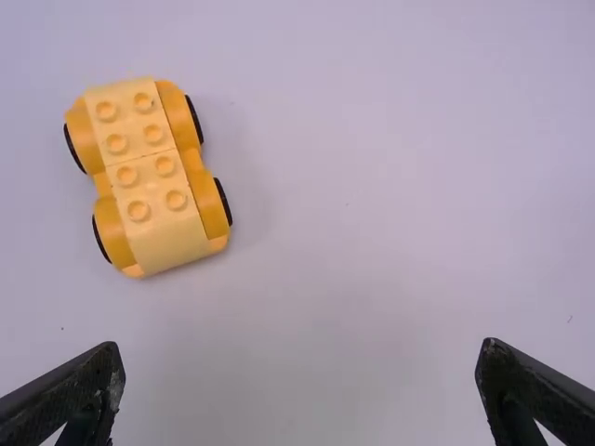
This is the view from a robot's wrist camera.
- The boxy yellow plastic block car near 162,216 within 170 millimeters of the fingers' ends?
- Yes
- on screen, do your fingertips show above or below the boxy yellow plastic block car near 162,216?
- Below
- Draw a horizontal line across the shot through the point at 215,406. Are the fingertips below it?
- No
